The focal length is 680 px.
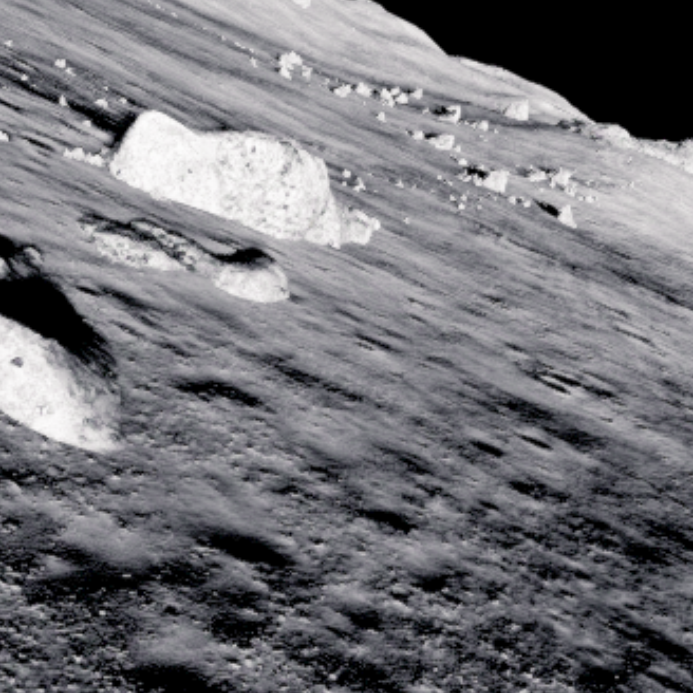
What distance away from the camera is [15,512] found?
5.84 metres

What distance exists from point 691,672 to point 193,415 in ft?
23.6

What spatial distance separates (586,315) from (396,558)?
69.7ft

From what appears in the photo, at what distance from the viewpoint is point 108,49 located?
31825 mm

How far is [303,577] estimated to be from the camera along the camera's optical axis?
6.87 meters

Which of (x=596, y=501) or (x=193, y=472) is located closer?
(x=193, y=472)

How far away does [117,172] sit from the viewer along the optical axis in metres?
16.0

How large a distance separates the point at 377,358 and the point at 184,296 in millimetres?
4064

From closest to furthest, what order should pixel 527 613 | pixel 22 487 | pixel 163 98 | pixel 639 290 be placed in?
pixel 22 487
pixel 527 613
pixel 163 98
pixel 639 290

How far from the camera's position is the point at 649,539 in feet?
39.4

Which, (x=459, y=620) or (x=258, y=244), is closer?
(x=459, y=620)

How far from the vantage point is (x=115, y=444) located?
7.35 metres

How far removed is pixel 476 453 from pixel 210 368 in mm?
4899

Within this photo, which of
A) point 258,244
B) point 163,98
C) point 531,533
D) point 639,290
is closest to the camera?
point 531,533

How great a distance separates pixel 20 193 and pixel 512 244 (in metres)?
26.1

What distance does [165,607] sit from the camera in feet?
18.6

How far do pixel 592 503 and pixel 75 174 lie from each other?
12.5 m

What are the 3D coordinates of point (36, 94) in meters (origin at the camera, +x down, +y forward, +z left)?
(-7.19, 19.46, 8.98)

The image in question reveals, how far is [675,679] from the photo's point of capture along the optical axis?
27.6 feet

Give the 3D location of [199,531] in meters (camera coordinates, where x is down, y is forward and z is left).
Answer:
(1.94, 6.77, 1.54)

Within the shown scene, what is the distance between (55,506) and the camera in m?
6.14

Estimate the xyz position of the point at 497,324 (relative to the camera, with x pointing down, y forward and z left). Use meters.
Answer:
(-0.55, 20.99, -4.44)

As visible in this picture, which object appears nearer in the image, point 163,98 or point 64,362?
point 64,362
